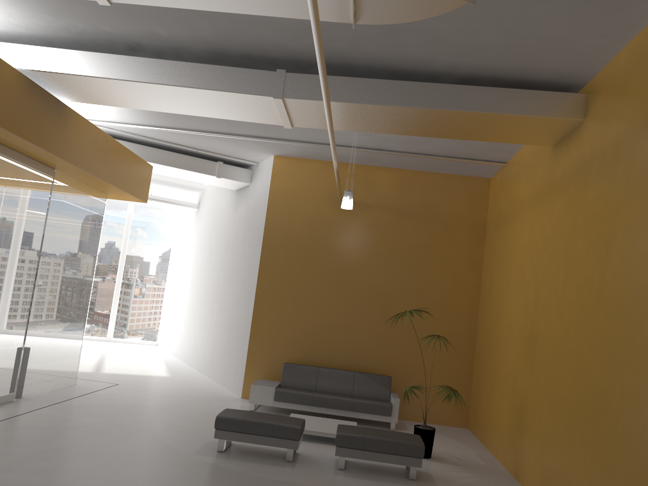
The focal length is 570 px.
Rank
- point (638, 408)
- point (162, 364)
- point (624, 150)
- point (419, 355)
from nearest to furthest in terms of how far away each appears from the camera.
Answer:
1. point (638, 408)
2. point (624, 150)
3. point (419, 355)
4. point (162, 364)

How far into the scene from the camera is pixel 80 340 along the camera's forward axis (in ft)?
31.2

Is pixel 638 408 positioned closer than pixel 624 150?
Yes

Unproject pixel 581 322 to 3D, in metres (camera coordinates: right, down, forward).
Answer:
(2.49, 0.77, 5.50)

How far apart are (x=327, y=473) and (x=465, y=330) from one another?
4704 millimetres

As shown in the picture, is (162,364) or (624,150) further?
(162,364)

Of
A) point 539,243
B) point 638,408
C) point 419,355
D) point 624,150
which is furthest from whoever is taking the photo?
point 419,355

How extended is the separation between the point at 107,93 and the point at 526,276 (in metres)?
5.78

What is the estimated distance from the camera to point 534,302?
23.0 ft

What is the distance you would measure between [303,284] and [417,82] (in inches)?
200

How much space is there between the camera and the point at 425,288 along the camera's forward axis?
10.2 meters

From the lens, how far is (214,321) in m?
12.4

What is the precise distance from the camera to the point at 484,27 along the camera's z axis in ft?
17.0

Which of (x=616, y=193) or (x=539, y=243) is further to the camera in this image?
(x=539, y=243)

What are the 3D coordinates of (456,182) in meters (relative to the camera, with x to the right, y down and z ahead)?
(2.44, -1.11, 10.43)

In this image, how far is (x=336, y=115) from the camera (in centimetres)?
663

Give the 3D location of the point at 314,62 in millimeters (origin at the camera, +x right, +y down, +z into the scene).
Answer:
(-108, -2030, 6375)

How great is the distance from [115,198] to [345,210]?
419 centimetres

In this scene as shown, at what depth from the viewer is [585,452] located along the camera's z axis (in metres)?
5.06

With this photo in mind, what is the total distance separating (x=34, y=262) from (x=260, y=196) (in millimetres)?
4321

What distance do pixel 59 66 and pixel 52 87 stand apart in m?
0.63

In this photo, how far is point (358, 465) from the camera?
6718 millimetres

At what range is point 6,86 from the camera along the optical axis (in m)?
6.14
